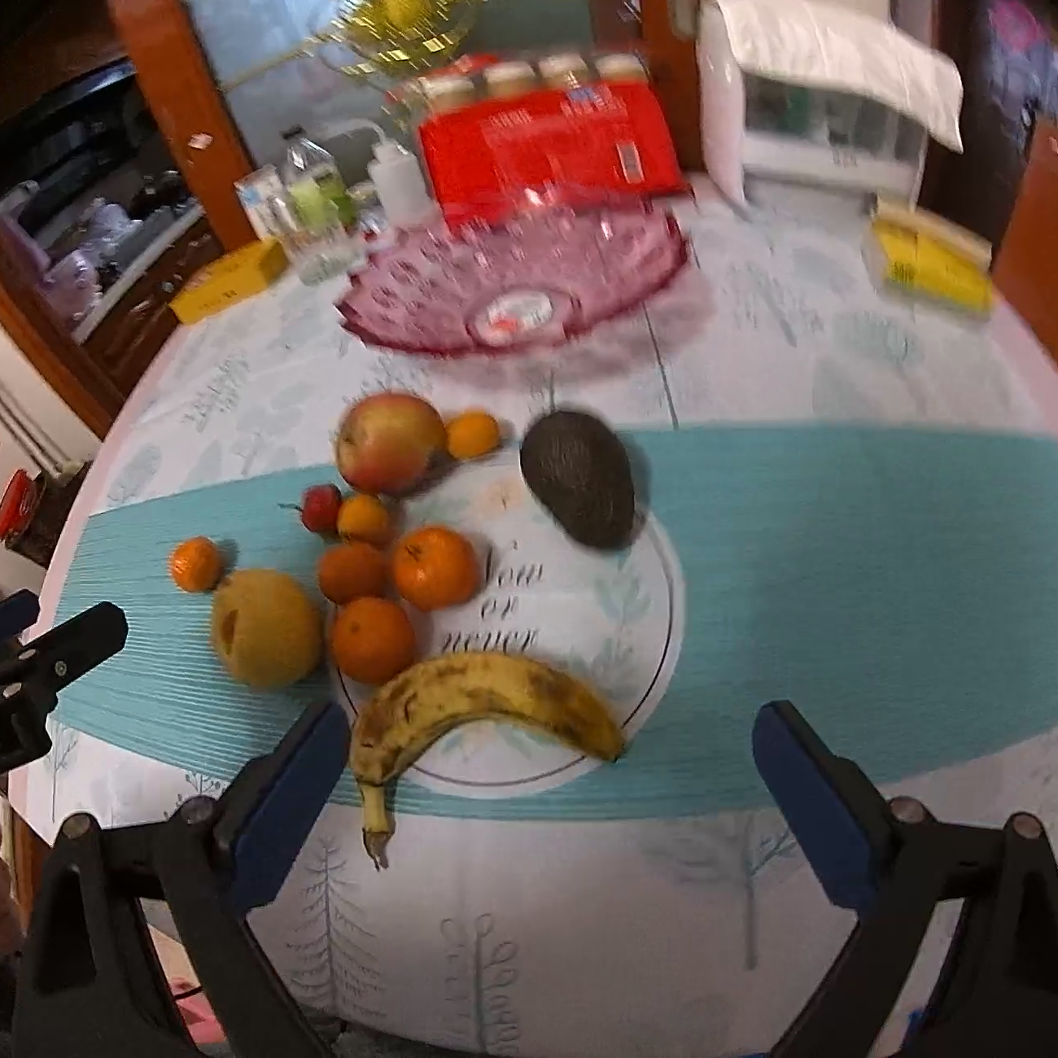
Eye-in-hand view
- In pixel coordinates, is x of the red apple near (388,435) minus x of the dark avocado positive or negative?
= negative
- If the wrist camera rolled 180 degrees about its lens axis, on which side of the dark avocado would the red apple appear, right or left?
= right
